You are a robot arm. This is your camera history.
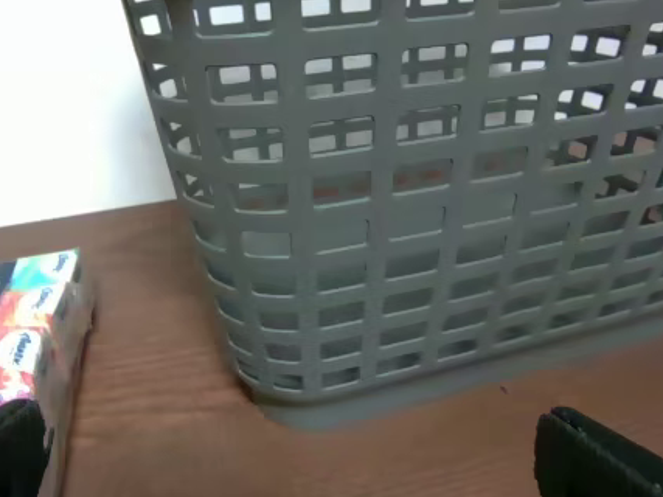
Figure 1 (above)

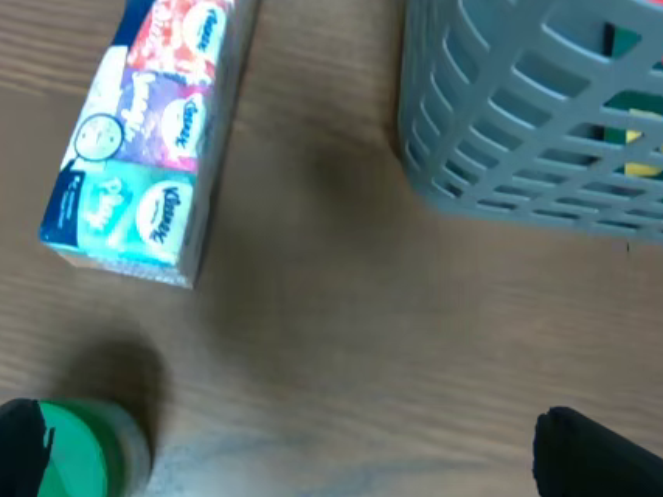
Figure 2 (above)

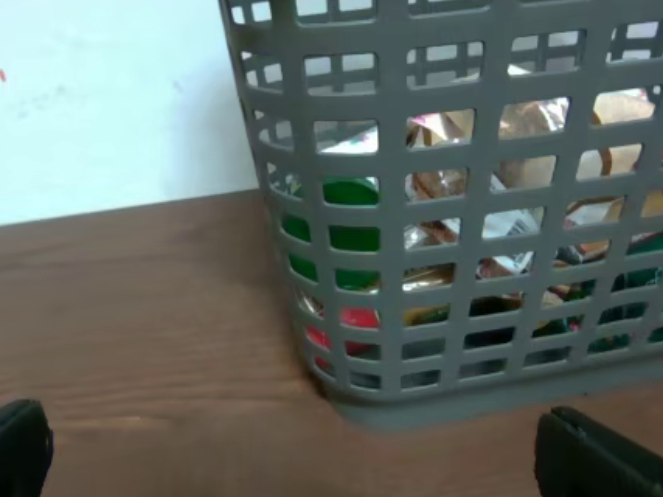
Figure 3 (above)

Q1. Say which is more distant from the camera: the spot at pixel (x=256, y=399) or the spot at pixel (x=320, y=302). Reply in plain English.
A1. Probably the spot at pixel (x=256, y=399).

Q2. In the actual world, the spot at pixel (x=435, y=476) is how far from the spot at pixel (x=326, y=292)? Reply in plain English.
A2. 125 millimeters or so.

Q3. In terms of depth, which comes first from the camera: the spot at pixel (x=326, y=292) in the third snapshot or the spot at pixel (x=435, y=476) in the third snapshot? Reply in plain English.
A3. Pretty sure it's the spot at pixel (x=326, y=292) in the third snapshot.

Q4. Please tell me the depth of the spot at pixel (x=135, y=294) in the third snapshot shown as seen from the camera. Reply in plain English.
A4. The spot at pixel (x=135, y=294) in the third snapshot shown sits about 440 millimeters away.

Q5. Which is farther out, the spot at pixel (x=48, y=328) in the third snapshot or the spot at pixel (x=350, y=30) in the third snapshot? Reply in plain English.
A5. It would be the spot at pixel (x=48, y=328) in the third snapshot.

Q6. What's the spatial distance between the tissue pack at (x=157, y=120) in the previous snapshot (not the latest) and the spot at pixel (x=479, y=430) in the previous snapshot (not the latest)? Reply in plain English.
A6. Close to 253 millimeters.

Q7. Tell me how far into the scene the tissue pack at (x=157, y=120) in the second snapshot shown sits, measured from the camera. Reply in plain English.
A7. 265 millimeters.

